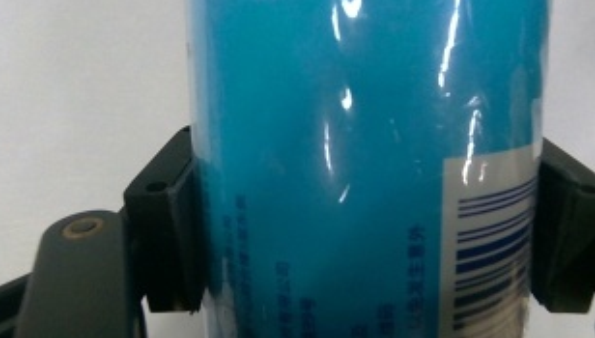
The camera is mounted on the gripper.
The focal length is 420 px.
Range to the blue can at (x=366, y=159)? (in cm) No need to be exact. roughly 6 centimetres
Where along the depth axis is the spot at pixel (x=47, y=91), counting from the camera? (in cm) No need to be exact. roughly 14 centimetres
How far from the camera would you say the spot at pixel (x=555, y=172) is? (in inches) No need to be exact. roughly 3 inches
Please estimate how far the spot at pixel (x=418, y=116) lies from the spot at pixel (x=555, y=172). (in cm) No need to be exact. roughly 4 centimetres
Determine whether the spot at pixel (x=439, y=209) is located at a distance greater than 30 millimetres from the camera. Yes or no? yes
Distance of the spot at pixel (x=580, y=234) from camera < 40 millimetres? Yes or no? no
